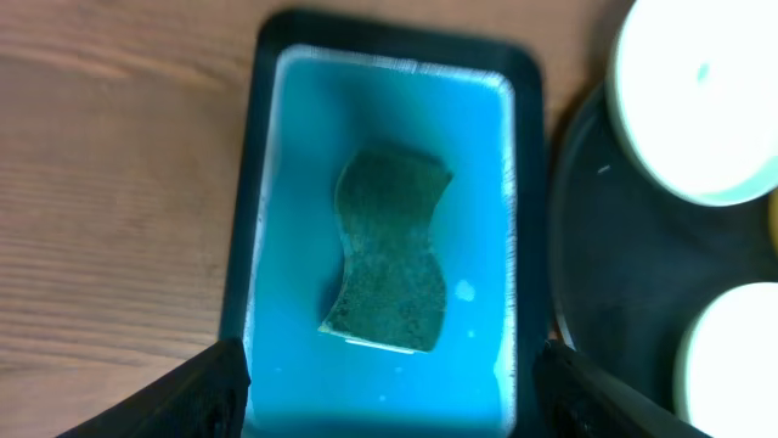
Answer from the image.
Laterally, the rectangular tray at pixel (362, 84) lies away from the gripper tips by 2.1 centimeters left.
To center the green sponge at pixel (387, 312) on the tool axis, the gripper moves 0.3 centimeters left and 7.7 centimeters down.
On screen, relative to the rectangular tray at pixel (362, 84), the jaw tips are lower.
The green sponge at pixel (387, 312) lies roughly 13.6 centimeters from the fingertips.
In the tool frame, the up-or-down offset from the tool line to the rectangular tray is 3.5 centimeters up.
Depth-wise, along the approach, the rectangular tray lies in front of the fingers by 22.3 centimeters.
